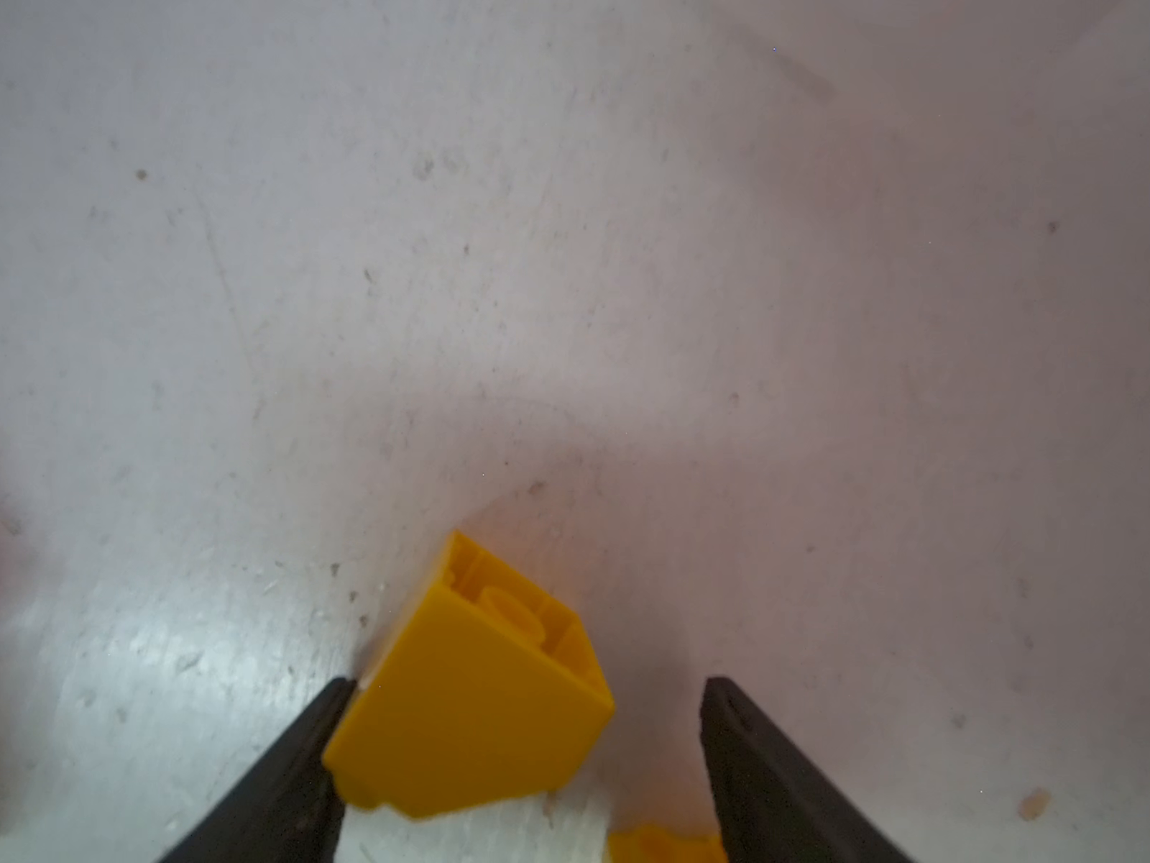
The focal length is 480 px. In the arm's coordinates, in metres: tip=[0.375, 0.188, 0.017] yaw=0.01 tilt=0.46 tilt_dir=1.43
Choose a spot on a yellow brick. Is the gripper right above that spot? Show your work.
Yellow brick: pixel (474, 695)
Going straight down, the gripper lands at: (529, 706)
Error right in the image ≈ -0.010 m
Error up in the image ≈ 0.014 m
Image right, in the arm's axes = (cos(yaw), sin(yaw)) = (cos(0.01), sin(0.01)) = (1.000, 0.010)
Image up, in the arm's axes = (-sin(yaw), cos(yaw)) = (-0.010, 1.000)
Move = error right · image right + error up · image up = -0.010 · (1.000, 0.010) + 0.014 · (-0.010, 1.000) = (-0.010, 0.014) m
Goal = tip + move = (0.375, 0.188) + (-0.010, 0.014) = (0.365, 0.202) m
Distance to move = √((-0.010)² + 0.014²) = 0.017 m
Lined up (within 0.02 m)? 0.017 < 0.02, so yes
